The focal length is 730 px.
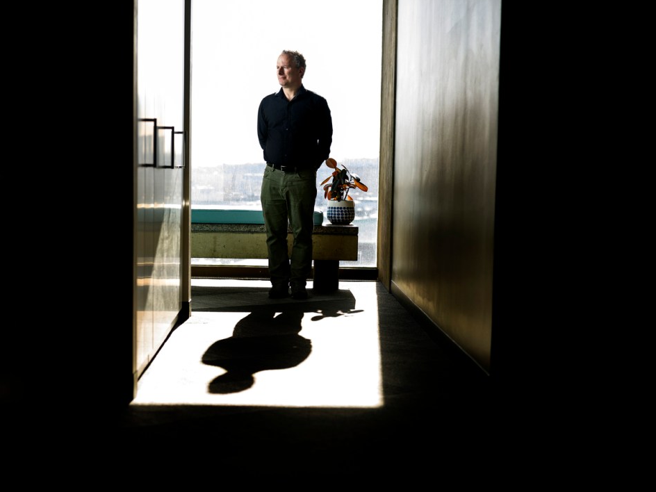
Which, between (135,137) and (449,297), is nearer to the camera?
(135,137)

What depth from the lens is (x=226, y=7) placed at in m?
6.95

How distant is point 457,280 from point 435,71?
1314 mm

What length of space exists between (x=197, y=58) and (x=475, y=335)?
15.6 feet

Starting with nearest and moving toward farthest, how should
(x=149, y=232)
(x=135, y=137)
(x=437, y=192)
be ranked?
(x=135, y=137) < (x=149, y=232) < (x=437, y=192)

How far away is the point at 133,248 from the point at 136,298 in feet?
0.77

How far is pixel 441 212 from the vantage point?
3944 millimetres

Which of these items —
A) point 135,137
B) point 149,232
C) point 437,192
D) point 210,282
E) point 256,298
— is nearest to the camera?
point 135,137

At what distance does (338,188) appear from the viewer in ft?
21.4

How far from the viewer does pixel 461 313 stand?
343cm

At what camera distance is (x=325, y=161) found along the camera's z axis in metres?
6.80

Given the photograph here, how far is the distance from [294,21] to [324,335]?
391 centimetres

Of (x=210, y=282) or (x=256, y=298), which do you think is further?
(x=210, y=282)

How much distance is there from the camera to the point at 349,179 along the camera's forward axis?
671cm

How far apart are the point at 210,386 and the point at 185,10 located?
7.90 feet

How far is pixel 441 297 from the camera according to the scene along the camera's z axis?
3903mm

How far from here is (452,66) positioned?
370cm

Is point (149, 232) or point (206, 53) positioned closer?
point (149, 232)

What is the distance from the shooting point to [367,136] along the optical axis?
7.07 m

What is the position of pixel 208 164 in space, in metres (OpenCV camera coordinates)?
(-1.15, -0.78, 7.06)

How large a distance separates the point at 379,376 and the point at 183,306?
5.95ft

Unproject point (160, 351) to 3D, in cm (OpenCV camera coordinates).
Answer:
(-83, 53, 365)

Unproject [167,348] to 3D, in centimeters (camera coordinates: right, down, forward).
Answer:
(-81, 52, 375)
